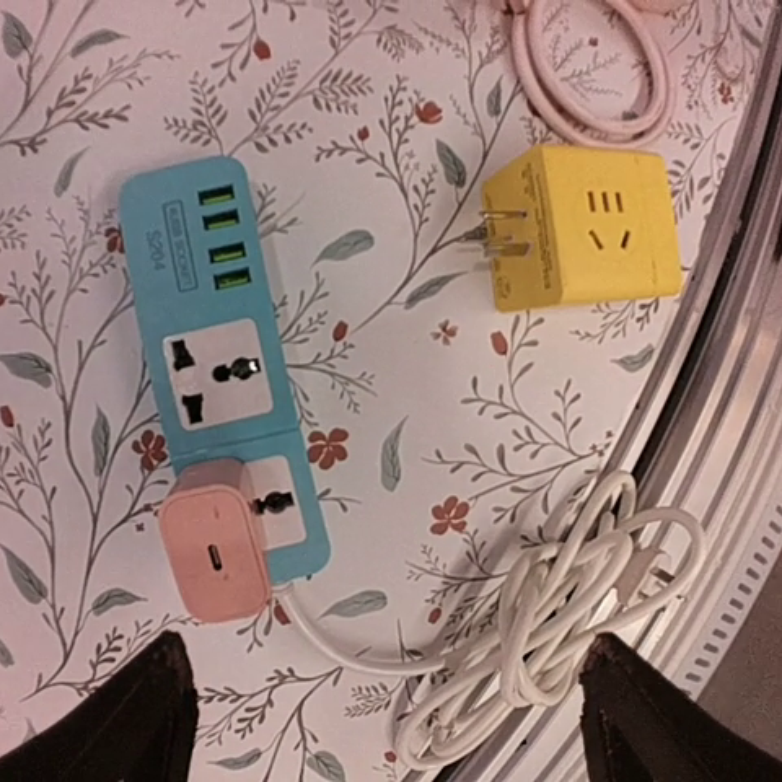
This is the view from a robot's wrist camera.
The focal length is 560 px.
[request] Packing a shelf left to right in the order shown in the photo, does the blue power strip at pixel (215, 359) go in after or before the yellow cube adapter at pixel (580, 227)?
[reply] before
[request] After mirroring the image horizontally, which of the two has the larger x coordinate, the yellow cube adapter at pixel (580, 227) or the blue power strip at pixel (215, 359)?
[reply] the blue power strip
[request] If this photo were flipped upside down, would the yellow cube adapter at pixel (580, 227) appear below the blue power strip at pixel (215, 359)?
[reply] yes
